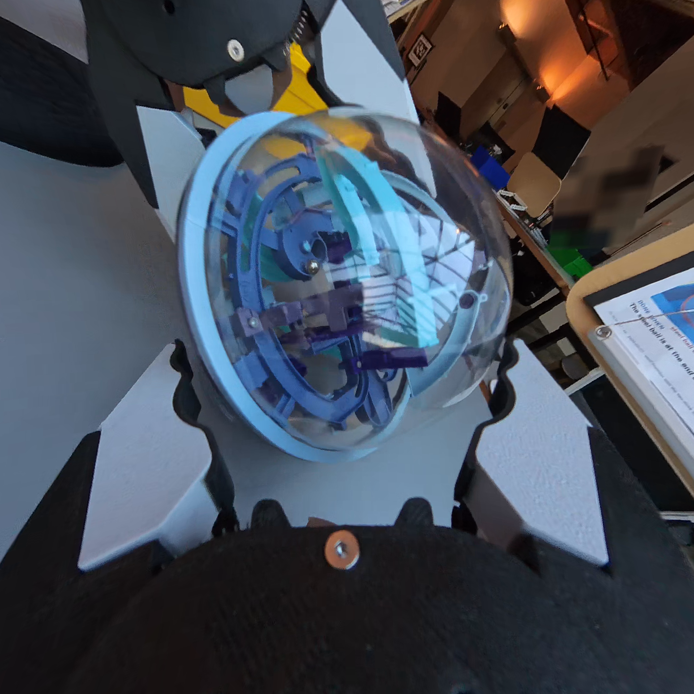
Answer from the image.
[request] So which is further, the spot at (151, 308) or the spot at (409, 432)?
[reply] spot at (409, 432)
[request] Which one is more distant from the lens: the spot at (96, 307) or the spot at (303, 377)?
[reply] spot at (96, 307)
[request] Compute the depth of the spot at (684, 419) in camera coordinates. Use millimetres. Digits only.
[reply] 250
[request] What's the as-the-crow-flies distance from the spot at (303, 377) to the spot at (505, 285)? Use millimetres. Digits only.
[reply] 86
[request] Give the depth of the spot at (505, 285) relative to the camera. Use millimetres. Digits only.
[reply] 113
